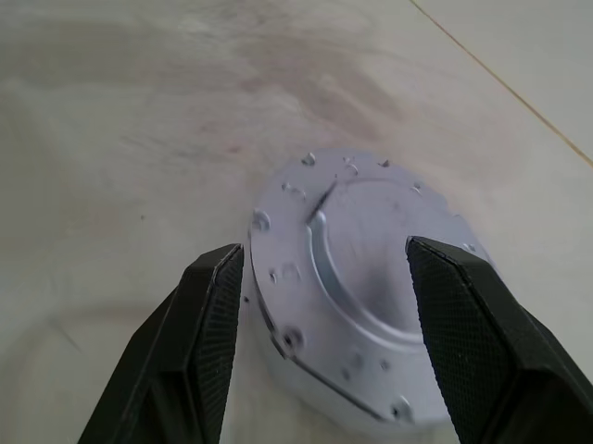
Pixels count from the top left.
Could you tell me how far apart the point at (x=285, y=204) and the motor housing near (x=357, y=288) really are? -> 3.6 centimetres
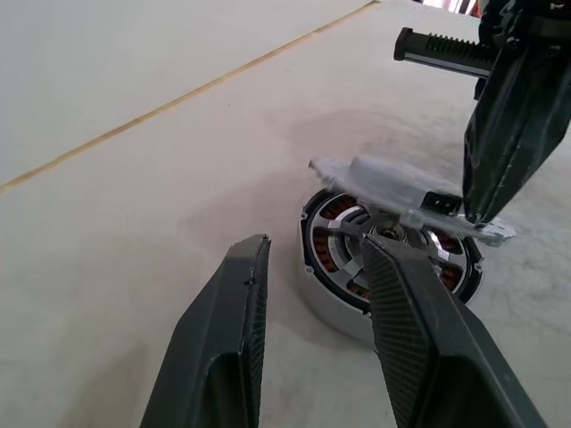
Could you tell me how far apart the motor housing near (x=343, y=298) and the pale round lid near (x=407, y=192) really are? -> 5.1 centimetres
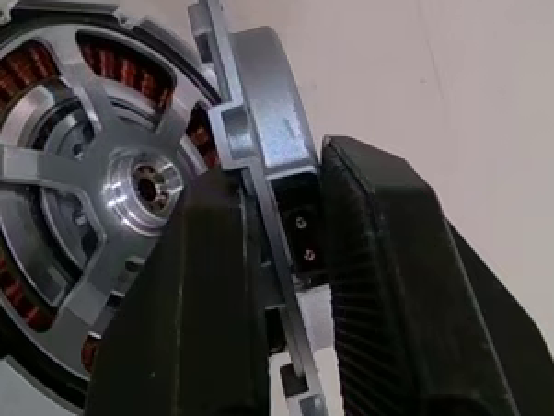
Could you tell me how far apart the point at (x=457, y=337) and the spoked rotor near (x=72, y=157) really are? -> 9.5 centimetres
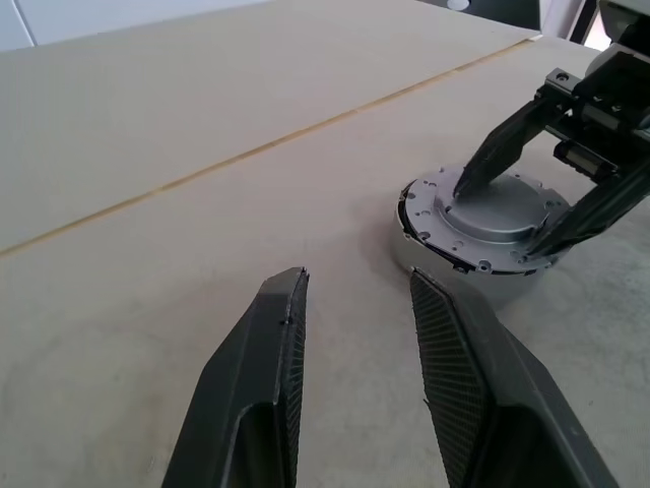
Could you tell me how far apart the motor housing near (x=477, y=255) and the silver lid near (x=495, y=208) really are? -> 3.6 centimetres
